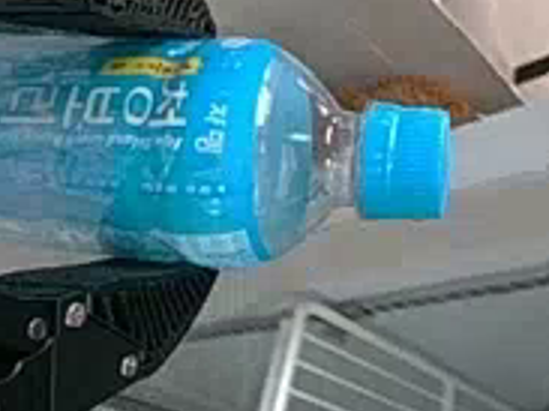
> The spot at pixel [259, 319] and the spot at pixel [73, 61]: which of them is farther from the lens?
spot at pixel [259, 319]
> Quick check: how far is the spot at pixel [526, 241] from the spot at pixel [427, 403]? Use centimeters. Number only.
24
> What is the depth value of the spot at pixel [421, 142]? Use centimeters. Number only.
17
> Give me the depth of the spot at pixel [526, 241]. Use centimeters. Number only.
31
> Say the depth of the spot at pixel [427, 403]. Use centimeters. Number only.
51
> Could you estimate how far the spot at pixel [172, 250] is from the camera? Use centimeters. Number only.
18
